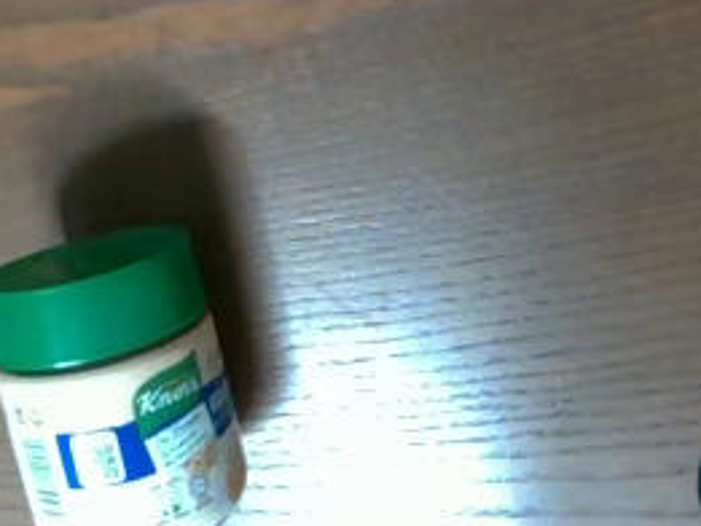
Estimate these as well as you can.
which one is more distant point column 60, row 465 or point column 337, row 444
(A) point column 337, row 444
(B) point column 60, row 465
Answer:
(A)
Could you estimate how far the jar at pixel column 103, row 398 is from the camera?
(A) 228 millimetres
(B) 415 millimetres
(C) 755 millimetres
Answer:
(A)
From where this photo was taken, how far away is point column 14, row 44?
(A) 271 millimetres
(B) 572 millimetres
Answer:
(A)
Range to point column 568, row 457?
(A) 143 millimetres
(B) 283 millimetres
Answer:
(B)
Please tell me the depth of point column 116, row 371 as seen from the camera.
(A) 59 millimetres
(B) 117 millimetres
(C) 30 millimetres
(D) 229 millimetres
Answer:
(D)
